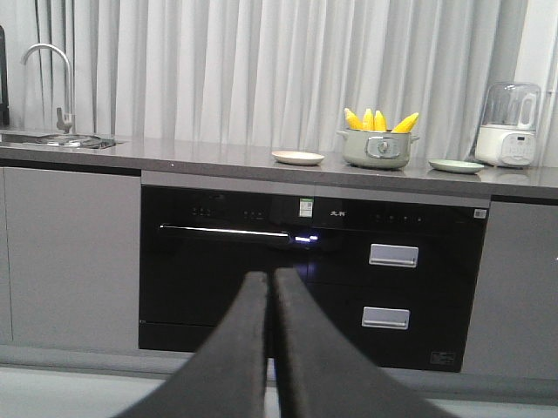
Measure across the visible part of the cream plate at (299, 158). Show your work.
Physical size: about 16.7 cm
Opposite edges: (273, 156), (321, 160)
Size in pixels = sqrt((321 - 273)^2 + (160 - 156)^2) = 48 px
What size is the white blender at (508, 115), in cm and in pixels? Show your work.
Physical size: about 34.9 cm
Opposite edges: (504, 165), (511, 82)
Size in pixels = sqrt((511 - 504)^2 + (165 - 82)^2) = 83 px
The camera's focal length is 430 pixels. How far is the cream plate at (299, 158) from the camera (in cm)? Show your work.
Depth = focal length * physical size / size in pixels = 430 * 16.7 / 48 = 149.6 cm
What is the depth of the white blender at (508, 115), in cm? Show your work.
Depth = focal length * physical size / size in pixels = 430 * 34.9 / 83 = 180.8 cm
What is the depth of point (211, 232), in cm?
145.0
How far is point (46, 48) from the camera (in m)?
1.864
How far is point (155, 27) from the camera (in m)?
1.922
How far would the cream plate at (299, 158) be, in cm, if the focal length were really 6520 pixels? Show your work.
Depth = focal length * physical size / size in pixels = 6520 * 16.7 / 48 = 2268.4 cm
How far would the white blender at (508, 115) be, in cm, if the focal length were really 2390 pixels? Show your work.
Depth = focal length * physical size / size in pixels = 2390 * 34.9 / 83 = 1005.0 cm
